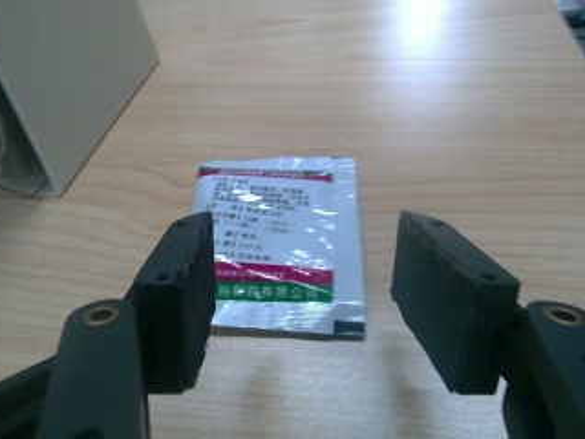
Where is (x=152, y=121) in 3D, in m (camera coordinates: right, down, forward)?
(-0.080, -0.056, 0.222)

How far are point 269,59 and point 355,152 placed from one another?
10.3 centimetres

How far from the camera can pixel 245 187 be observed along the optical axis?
0.170 m

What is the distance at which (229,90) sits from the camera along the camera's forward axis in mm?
232

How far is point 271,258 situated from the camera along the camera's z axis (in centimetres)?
14.9

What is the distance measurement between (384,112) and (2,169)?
0.181m

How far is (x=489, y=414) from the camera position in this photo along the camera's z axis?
0.115 meters

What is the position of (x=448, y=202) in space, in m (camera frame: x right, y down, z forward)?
(0.063, -0.007, 0.163)

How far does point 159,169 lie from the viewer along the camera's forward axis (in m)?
0.195

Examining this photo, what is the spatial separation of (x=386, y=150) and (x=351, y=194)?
3.3 centimetres

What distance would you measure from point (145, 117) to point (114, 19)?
5.7 centimetres

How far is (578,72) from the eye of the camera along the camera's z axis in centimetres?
20.2

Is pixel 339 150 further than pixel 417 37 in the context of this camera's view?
No

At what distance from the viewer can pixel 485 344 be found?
0.226ft

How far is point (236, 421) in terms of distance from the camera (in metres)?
0.121

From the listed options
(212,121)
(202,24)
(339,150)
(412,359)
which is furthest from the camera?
(202,24)

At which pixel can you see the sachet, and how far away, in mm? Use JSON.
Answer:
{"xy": [284, 244], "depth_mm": 153}

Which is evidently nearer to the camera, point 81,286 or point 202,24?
point 81,286
